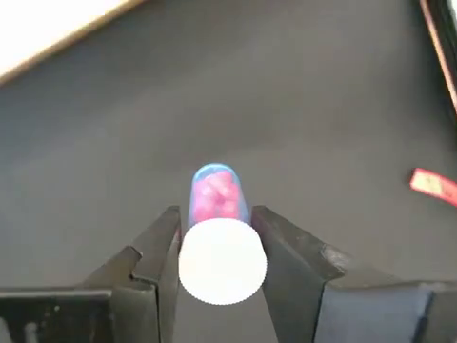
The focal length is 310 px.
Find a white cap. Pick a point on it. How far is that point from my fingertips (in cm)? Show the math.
Where the fingertips would meet: at (224, 222), depth ≈ 10.9 cm
White cap: at (222, 255), depth ≈ 8.2 cm
Ahead = object depth − fingertip depth = 8.2 − 10.9 = -2.7 cm
Right of the fingertips ≈ -0.3 cm
Down from the fingertips ≈ 0.4 cm
Distance = √(ahead² + right² + down²) = √((-2.7)² + (-0.3)² + 0.4²) = 2.7 cm
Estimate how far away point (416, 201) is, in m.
0.244
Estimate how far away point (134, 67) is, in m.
0.247
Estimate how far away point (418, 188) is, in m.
0.241
